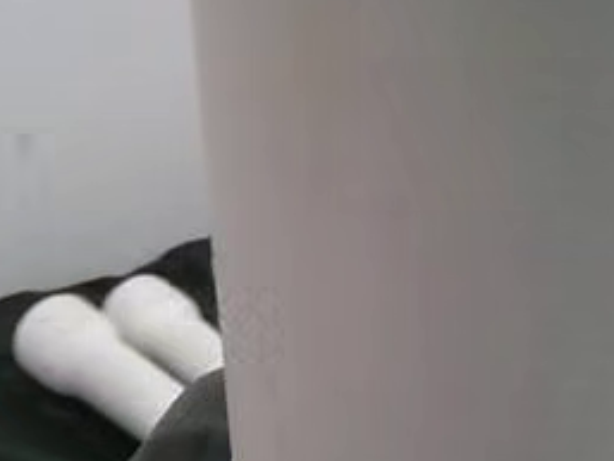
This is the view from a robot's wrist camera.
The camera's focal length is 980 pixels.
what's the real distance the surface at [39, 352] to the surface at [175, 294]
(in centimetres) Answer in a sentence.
The straight-line distance between the surface at [39, 352] and the surface at [175, 294] is 10.1 cm.
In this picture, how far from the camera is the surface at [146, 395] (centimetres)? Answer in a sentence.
Measured from the camera, the surface at [146, 395] is 47.0 cm away.
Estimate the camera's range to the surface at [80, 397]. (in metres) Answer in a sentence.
Measured from the camera, the surface at [80, 397] is 0.513 m away.
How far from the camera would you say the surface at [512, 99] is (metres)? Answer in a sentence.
Along the camera's viewing axis, the surface at [512, 99] is 0.047 m out.
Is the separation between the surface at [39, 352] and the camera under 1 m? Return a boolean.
true
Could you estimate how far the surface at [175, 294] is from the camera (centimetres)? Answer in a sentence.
The camera is separated from the surface at [175, 294] by 60.4 cm.
